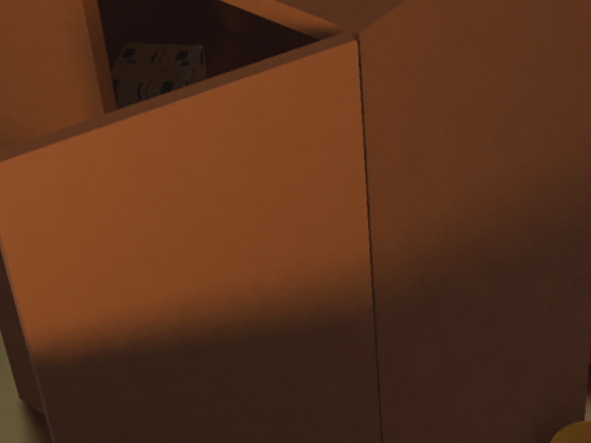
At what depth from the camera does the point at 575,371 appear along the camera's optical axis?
1.47 meters

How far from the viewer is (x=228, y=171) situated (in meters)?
0.98

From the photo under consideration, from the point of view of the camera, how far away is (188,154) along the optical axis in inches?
37.53

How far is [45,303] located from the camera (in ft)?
3.17

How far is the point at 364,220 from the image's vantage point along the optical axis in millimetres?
1058

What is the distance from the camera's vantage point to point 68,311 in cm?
97.9

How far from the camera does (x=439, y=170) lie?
111.8cm

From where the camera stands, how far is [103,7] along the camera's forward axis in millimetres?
1517

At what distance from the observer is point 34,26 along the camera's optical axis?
1.21 meters

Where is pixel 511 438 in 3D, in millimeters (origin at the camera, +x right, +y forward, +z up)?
(204, 1413, -205)

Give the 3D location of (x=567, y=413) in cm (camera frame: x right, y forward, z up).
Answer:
(27.1, 149.6, -19.2)

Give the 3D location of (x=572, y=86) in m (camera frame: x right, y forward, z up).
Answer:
(0.226, 1.232, 0.110)

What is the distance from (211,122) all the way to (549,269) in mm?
487
